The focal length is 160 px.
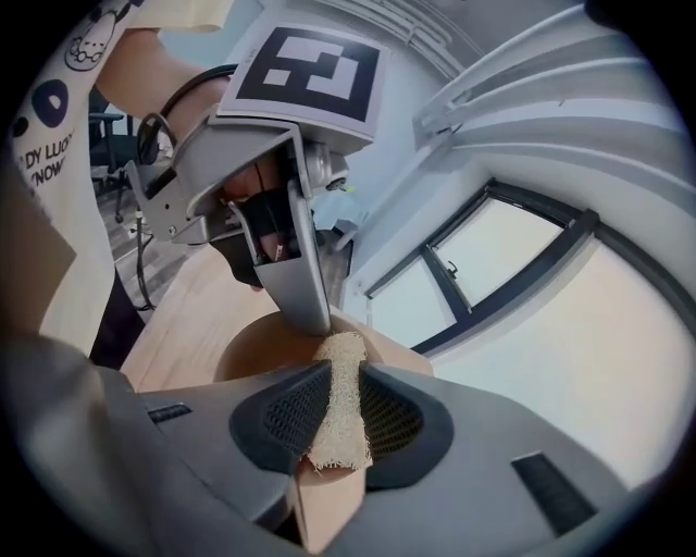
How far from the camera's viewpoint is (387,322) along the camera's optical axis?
4.402ft

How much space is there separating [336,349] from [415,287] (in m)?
1.31

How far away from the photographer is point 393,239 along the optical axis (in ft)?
4.75

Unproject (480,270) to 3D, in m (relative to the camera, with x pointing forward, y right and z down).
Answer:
(0.881, 0.841, -0.036)

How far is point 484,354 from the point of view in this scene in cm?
61.9

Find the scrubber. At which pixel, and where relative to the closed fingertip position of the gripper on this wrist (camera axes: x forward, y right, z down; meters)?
(346, 349), offset (0.005, 0.006, 0.000)

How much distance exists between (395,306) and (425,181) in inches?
53.59

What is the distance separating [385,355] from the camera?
0.42 meters

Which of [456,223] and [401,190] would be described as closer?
[456,223]

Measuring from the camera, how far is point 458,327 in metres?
0.73

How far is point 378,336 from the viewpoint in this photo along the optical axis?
452 millimetres

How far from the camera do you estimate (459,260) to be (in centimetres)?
107.3

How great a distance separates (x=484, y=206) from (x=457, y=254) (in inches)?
19.57

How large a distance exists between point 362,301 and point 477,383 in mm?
1246

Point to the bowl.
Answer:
(256,345)

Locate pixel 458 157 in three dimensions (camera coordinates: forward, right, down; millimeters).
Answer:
(1184, 1049, -1132)

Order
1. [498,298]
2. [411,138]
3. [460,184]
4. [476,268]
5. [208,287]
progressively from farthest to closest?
[411,138] > [460,184] > [476,268] > [498,298] > [208,287]

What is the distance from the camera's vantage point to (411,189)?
1.73 m

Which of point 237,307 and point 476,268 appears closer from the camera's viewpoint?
point 237,307
